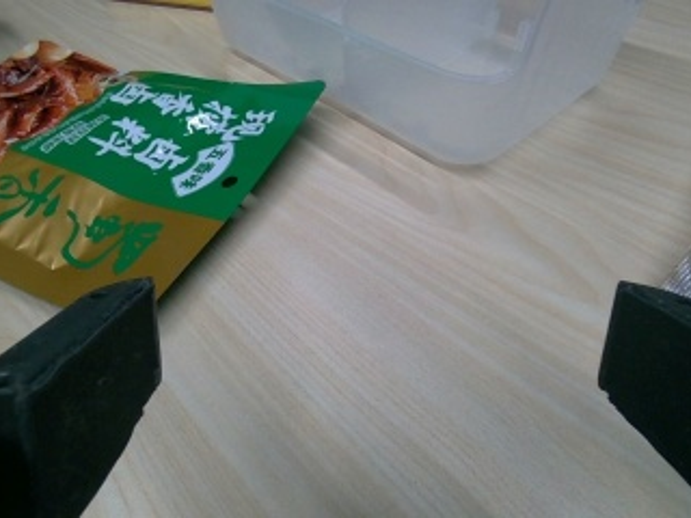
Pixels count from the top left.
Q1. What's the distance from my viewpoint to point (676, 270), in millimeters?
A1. 172

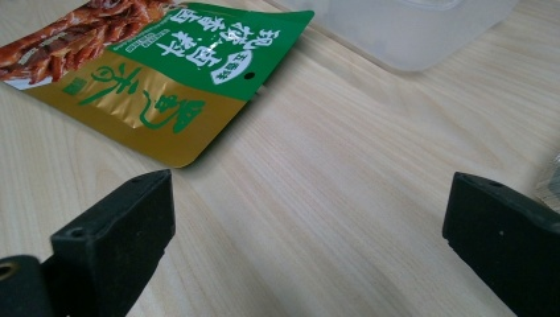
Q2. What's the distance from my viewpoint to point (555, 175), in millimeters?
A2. 142

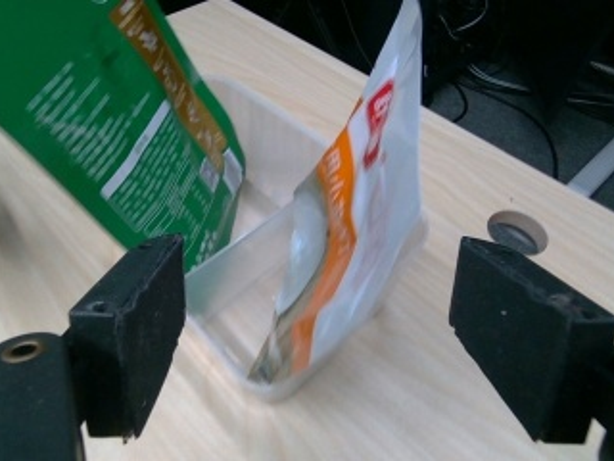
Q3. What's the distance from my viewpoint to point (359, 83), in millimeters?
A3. 497

